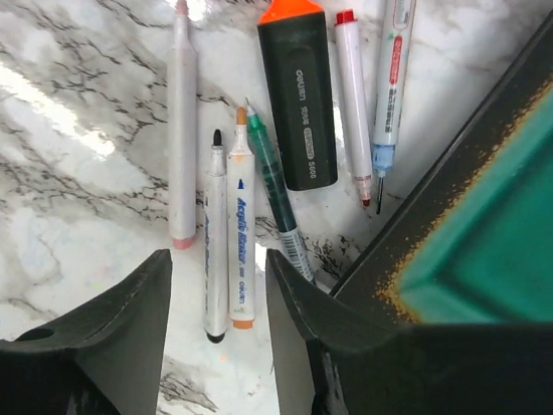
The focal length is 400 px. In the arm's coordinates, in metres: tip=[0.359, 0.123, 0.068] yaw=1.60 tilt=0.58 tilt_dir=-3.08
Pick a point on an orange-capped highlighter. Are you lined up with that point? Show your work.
Orange-capped highlighter: at (293, 31)
Spot straight below the gripper: (222, 224)
Gap right in the picture: about 0.030 m
Gap up in the picture: about 0.082 m
Picture right, in the arm's axes = (cos(yaw), sin(yaw)) = (cos(1.60), sin(1.60)) = (-0.029, 1.000)
Picture up, in the arm's axes = (-sin(yaw), cos(yaw)) = (-1.000, -0.029)
Move = gap right * picture right + gap up * picture up = 0.030 * (-0.029, 1.000) + 0.082 * (-1.000, -0.029) = (-0.083, 0.028) m
Target = tip + move = (0.359, 0.123) + (-0.083, 0.028) = (0.276, 0.151) m
Distance to move = sqrt((-0.083)^2 + 0.028^2) = 0.088 m
Lined up (within 0.02 m)? 0.088 >= 0.02, so no
